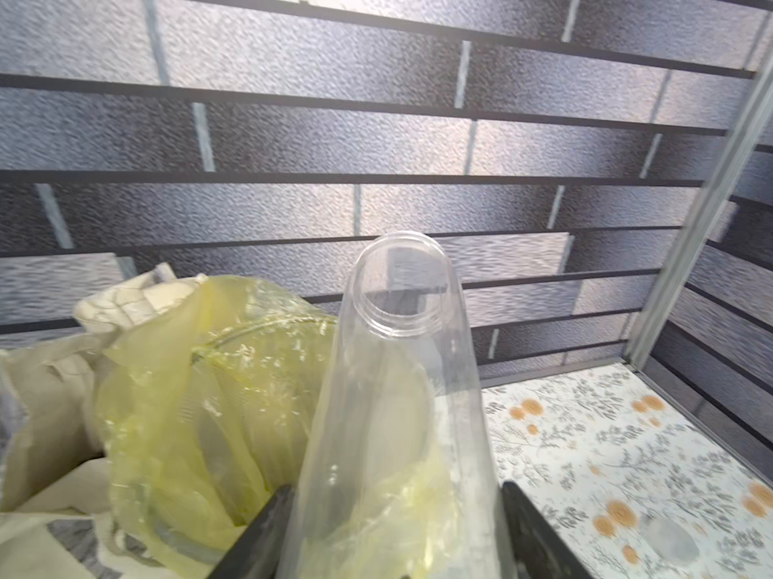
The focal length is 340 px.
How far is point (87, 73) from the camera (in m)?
0.342
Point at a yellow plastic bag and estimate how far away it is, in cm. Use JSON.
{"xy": [209, 390], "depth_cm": 32.2}
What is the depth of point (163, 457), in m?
0.225
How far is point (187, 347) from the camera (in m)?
0.268
